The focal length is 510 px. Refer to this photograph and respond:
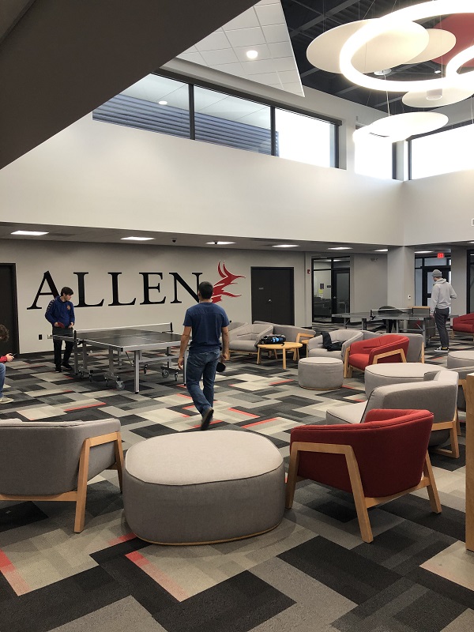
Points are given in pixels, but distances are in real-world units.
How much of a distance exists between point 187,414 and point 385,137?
6166mm

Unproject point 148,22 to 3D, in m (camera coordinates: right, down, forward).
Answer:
(-0.42, -1.38, 2.39)

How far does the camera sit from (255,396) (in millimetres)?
7277

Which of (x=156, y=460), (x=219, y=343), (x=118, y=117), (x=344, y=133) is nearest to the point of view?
(x=156, y=460)

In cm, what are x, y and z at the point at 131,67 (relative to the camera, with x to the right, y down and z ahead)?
(-61, -144, 294)

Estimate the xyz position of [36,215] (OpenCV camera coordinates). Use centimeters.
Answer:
(-331, -167, 838)

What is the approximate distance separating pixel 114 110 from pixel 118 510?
795 centimetres

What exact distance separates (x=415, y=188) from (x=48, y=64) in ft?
44.3

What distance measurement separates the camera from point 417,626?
7.61 feet

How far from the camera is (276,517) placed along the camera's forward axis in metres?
3.24

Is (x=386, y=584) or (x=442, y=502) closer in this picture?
(x=386, y=584)

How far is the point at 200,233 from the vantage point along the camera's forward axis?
1050 cm

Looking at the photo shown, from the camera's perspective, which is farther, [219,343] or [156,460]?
[219,343]

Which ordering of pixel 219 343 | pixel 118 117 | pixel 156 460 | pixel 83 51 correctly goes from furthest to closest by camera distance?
pixel 118 117 → pixel 219 343 → pixel 156 460 → pixel 83 51

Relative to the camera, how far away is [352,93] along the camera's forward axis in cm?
1437

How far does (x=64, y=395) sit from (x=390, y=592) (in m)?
6.05

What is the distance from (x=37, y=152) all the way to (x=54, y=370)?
408 cm

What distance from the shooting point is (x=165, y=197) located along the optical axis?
990cm

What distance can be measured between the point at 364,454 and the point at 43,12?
3.02 metres

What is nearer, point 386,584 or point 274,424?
point 386,584

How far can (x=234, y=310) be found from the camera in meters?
15.6

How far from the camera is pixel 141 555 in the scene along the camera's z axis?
2975 mm

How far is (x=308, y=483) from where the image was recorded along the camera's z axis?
4.05m
